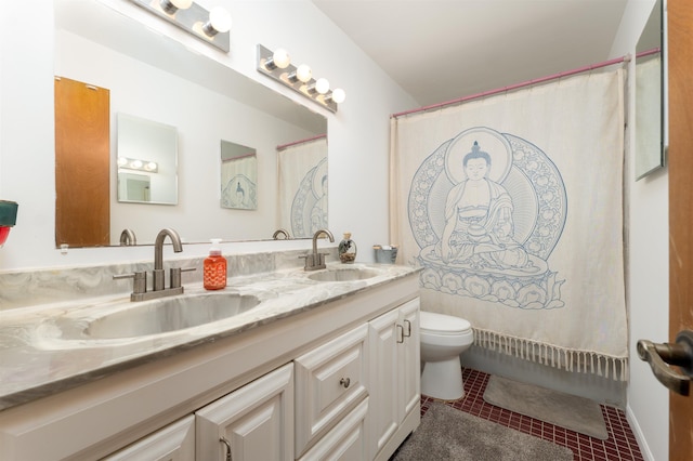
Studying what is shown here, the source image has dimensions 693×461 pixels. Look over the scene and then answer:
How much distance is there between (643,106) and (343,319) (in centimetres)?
168

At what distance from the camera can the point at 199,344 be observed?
0.57 m

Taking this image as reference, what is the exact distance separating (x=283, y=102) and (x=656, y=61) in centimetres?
162

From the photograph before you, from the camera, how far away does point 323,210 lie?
1771 mm

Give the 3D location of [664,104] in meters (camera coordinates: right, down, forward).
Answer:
(1.21, -0.48, 1.11)

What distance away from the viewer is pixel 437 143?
86.0 inches

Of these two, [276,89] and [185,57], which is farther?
[276,89]

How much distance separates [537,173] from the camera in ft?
5.97

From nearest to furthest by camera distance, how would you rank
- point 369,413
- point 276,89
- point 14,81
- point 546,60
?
point 14,81 < point 369,413 < point 276,89 < point 546,60

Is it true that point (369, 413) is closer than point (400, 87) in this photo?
Yes

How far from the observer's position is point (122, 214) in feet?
3.23

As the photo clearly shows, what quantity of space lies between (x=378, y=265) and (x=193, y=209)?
101 cm

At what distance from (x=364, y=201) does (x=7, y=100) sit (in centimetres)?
172

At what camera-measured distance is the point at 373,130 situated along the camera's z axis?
2.25m

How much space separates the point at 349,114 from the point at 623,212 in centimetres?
172

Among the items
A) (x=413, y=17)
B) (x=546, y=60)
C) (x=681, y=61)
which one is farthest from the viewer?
(x=546, y=60)

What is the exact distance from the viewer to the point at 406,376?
1407mm

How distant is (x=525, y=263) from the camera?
185 centimetres

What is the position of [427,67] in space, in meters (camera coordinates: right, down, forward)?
(0.65, -1.31, 2.34)

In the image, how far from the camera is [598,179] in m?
1.66

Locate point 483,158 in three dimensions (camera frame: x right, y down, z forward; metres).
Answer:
(0.94, -0.49, 1.99)

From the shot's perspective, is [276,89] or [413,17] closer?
[276,89]

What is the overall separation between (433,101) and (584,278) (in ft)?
6.84
